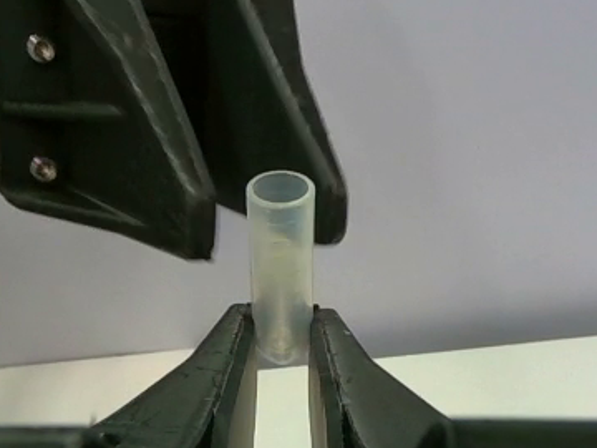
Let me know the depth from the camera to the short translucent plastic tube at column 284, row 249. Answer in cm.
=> Approximately 12.1 centimeters.
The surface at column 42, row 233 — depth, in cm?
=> Approximately 67.2 centimeters.
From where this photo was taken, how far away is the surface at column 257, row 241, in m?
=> Approximately 0.122 meters.
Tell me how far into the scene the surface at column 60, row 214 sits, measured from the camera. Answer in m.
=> Approximately 0.163 meters.
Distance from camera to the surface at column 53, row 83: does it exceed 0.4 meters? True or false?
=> False.
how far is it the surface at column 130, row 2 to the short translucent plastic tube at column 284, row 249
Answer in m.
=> Approximately 0.066 meters.
